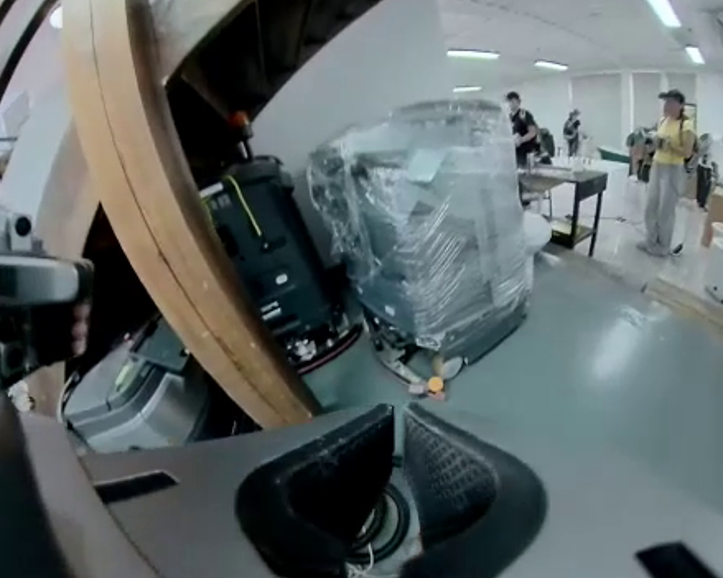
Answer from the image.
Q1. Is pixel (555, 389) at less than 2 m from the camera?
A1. Yep.

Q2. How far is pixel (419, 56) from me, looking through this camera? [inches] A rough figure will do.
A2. 59 in.

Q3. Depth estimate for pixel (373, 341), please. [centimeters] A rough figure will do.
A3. 129 cm.

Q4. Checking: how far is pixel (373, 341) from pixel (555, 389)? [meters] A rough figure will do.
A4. 0.91 m.

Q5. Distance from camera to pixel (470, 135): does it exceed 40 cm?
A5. Yep.

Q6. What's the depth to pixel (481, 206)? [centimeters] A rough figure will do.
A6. 74 cm.

